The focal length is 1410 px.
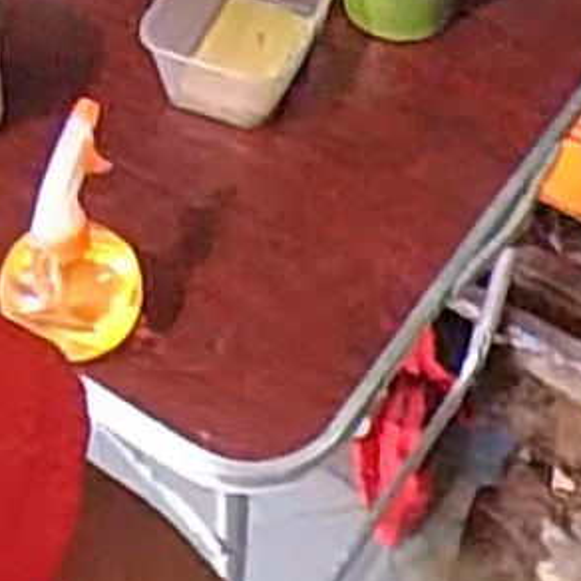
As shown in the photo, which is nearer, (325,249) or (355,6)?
(325,249)

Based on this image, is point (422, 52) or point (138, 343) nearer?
point (138, 343)

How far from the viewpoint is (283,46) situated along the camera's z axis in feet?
3.40

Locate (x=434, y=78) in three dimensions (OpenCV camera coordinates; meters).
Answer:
(0.113, -0.167, 1.106)

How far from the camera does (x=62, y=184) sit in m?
0.85

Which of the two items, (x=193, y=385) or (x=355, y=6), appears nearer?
(x=193, y=385)

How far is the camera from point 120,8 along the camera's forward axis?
112.7cm

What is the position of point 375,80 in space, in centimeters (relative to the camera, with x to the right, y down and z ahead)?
(6.6, -16.3, 109.3)

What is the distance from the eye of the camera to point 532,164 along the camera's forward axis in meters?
1.06

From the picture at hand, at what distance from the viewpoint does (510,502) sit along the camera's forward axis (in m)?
1.65

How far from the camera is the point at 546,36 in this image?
113.5cm

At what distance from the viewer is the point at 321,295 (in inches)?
36.70

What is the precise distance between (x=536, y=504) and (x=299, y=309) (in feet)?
2.63

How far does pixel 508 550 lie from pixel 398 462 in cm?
15.8

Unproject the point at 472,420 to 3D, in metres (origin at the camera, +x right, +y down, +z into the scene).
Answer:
(0.216, 0.154, 1.701)

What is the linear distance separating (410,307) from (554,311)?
743mm

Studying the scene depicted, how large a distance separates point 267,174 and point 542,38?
27.6 centimetres

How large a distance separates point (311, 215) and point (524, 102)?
0.685 ft

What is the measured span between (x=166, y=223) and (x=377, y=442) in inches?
26.75

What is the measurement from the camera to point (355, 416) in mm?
919

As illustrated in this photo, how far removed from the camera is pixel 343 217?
989 millimetres
